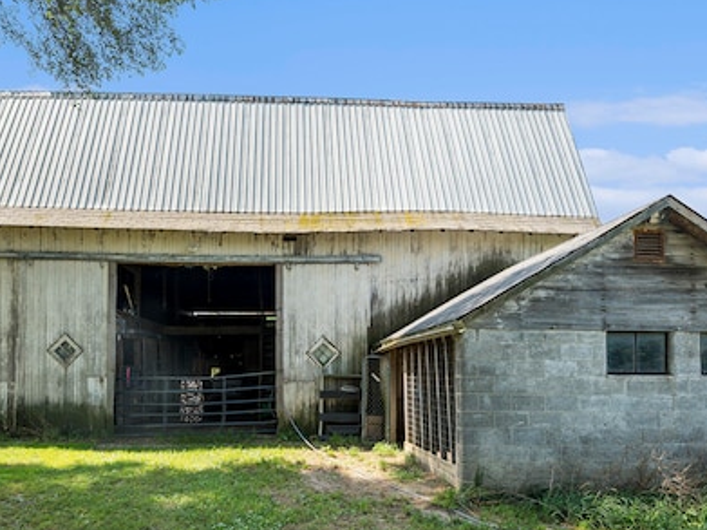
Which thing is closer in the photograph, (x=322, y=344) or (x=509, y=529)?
(x=509, y=529)

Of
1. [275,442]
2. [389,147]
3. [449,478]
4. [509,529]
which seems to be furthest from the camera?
[389,147]

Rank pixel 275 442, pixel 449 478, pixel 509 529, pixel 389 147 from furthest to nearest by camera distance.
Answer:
pixel 389 147 → pixel 275 442 → pixel 449 478 → pixel 509 529

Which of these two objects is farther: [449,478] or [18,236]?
[18,236]

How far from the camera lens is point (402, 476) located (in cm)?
1284

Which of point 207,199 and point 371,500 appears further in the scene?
point 207,199

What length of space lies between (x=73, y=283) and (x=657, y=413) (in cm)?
1187

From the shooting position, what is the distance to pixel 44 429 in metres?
16.5

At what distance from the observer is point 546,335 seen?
11.4 m

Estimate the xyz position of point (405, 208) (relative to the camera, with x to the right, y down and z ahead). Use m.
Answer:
(1.17, -1.27, 17.96)

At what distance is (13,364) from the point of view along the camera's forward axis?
16.7 m

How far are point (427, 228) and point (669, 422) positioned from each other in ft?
24.1

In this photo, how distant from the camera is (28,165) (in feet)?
59.5

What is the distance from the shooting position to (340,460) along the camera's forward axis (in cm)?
1461

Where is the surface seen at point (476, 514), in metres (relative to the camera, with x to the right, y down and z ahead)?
(1.55, 3.15, 10.20)

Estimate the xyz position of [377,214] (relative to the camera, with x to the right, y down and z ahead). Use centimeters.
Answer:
(51, -113, 1770)

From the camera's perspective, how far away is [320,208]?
58.8 feet

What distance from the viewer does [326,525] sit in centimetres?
947

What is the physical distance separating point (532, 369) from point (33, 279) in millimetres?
11009

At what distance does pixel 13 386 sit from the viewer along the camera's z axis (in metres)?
16.7

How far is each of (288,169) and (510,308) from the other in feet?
29.6

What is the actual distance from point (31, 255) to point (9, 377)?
8.62 ft

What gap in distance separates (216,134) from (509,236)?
25.3 ft
